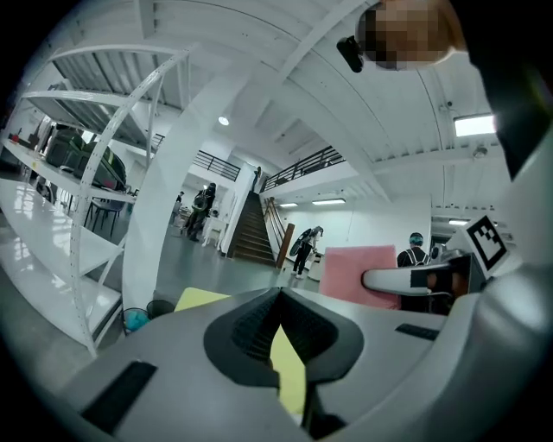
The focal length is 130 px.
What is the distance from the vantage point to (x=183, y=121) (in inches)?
27.54

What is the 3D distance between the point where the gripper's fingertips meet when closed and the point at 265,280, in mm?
2429

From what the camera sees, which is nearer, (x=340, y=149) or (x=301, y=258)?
(x=340, y=149)

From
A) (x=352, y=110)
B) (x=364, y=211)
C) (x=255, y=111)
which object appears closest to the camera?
(x=352, y=110)

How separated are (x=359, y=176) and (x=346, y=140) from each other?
87.4 centimetres

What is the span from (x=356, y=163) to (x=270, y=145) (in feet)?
18.274

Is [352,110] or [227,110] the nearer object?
[352,110]

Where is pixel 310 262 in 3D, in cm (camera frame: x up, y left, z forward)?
(-107.9, -88.9, 352.7)

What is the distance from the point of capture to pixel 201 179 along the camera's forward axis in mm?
5452

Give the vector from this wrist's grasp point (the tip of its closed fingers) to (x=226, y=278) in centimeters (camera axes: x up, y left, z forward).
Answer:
(-79.4, 80.5, 174.6)

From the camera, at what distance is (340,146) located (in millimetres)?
1700

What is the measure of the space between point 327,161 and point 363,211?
1.749m

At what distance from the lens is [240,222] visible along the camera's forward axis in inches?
115.77

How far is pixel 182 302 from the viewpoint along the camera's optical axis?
1.604ft

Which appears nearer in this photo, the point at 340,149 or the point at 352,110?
the point at 352,110

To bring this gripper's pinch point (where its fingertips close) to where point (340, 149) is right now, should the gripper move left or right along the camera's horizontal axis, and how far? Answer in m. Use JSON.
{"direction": "right", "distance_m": 0.939}

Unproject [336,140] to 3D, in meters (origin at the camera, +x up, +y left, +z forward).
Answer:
(1.207, -0.835, 1.624)

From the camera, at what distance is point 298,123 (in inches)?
182.69

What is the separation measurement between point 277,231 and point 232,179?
148.31 inches

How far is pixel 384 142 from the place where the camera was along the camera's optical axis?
4.818 feet

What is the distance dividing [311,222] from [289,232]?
1390mm

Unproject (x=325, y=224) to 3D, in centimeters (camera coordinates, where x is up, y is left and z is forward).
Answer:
(-1.8, -148.6, 405.4)

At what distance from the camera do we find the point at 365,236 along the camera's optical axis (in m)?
2.946

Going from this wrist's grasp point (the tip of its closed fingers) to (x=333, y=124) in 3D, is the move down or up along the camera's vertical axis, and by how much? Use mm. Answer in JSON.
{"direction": "up", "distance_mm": 1419}

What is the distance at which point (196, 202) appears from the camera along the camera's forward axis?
115.91 inches

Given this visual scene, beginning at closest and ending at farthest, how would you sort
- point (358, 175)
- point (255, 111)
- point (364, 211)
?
point (358, 175), point (364, 211), point (255, 111)

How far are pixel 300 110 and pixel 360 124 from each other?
0.860 meters
